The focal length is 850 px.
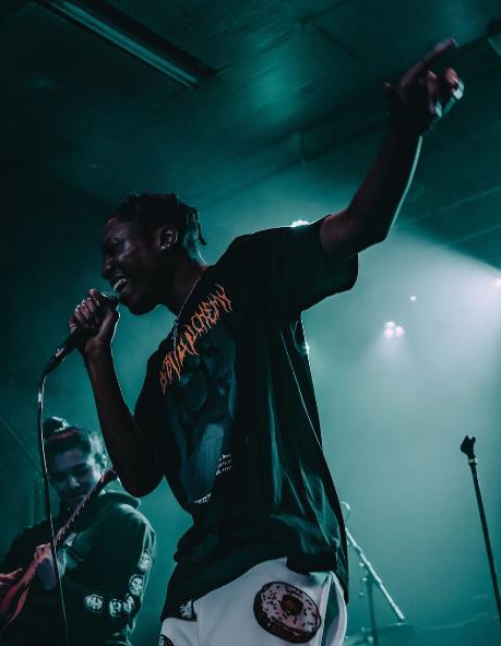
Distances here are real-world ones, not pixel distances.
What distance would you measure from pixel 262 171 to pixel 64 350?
5.19 meters

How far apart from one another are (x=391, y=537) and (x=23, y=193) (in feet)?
15.9

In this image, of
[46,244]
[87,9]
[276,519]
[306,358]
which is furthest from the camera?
[46,244]

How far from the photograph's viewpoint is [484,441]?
837 cm

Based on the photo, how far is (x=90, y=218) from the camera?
24.3ft

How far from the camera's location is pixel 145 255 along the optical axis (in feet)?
7.95

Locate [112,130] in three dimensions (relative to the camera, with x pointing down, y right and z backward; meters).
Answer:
(-1.50, -1.08, -6.69)

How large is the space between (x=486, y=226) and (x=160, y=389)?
6.92 meters

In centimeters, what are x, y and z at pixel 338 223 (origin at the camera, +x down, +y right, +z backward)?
(-21, 19, -186)

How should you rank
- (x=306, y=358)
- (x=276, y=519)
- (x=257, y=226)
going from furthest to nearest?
(x=257, y=226), (x=306, y=358), (x=276, y=519)

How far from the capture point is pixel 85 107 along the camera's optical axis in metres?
6.39

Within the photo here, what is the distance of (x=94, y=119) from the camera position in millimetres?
6543

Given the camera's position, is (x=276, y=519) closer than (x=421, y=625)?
Yes

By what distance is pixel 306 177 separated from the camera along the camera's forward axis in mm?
7468

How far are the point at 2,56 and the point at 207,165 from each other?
6.78ft

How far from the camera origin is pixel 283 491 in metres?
1.71

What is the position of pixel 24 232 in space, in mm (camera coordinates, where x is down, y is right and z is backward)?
(-708, -1780, -6681)

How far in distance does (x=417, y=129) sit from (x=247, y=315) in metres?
0.57

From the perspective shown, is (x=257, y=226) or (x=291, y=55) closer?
(x=291, y=55)

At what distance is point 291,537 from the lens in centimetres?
161

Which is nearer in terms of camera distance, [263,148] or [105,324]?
[105,324]

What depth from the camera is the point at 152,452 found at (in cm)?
221

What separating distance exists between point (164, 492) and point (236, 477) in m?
5.70
